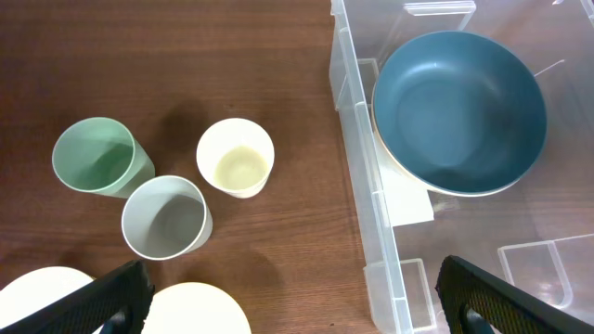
Straight-line range from the fingertips to the pale green cup at <104, 166>: 34.4 centimetres.
I need to move sideways to line up with the container at <521, 230>, and the move is 28.5 centimetres to the right.
The small cream round cup at <165, 216> is located 29.2 centimetres from the end effector's fingertips.
In the pointing direction, the distance still to close between the jaws and the container at <521, 230> is 23.7 centimetres.
